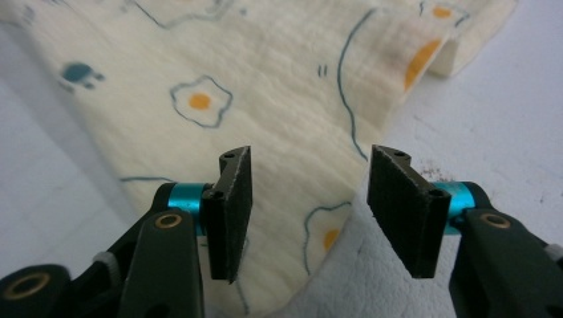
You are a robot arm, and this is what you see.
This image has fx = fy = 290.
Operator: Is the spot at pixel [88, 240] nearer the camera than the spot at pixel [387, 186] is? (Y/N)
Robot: N.
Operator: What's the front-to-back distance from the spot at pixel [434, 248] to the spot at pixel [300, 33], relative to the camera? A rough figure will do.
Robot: ~71mm.
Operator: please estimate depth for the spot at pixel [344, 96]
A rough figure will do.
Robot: ~117mm.
